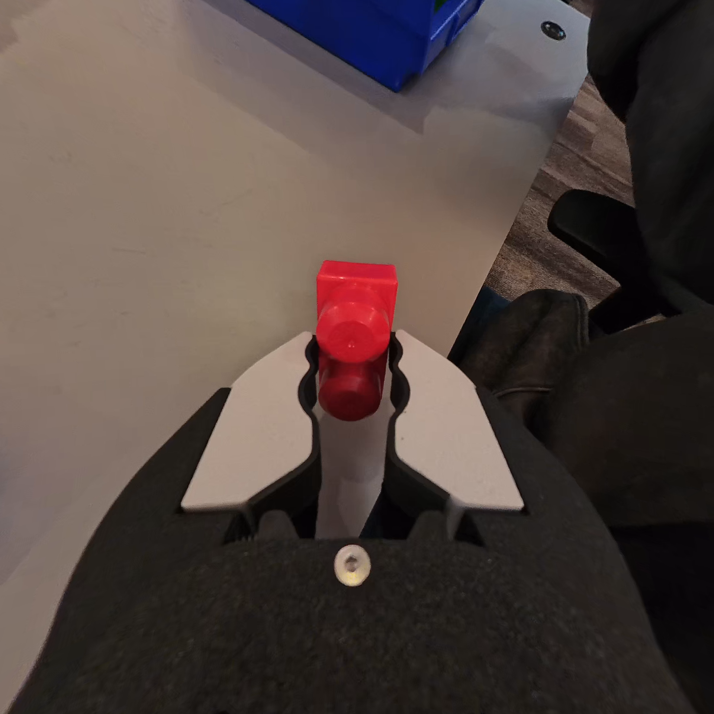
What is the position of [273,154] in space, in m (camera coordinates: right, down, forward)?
(-0.070, -0.169, 0.250)

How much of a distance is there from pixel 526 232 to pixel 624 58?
111.9 cm

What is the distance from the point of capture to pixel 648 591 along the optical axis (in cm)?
16.7

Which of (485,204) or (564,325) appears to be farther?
(564,325)

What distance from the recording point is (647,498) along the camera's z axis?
7.22 inches

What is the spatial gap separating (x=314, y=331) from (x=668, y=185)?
0.313 m

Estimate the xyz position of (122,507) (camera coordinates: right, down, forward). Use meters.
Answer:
(-0.048, 0.031, 0.061)

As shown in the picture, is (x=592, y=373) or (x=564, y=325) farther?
(x=564, y=325)

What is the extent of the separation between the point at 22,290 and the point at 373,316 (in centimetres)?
23.1

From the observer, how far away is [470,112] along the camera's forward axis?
1.014ft

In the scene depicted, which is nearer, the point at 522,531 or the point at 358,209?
the point at 522,531

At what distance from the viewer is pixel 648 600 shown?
0.166m

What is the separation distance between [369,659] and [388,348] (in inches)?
4.02

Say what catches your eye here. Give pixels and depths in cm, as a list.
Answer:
- blue bin (370,42): 27.1 cm
- pale table (154,193): 22.2 cm
- dark chair (602,239): 31.9 cm
- red two-stud block (353,336): 10.5 cm

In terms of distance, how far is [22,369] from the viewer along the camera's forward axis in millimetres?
175

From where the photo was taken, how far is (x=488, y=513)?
6.1cm

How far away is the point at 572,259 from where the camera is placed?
1231 mm

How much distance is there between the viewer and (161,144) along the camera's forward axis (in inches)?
9.23
